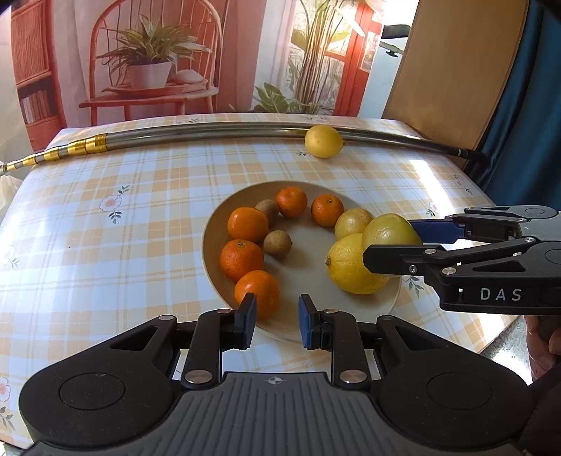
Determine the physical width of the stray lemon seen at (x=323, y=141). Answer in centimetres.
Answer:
5.7
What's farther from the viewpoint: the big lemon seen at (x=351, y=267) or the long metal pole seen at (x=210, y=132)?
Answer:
long metal pole
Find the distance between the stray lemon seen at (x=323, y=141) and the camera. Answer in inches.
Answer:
14.4
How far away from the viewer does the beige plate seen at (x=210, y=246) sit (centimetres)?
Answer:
22.5
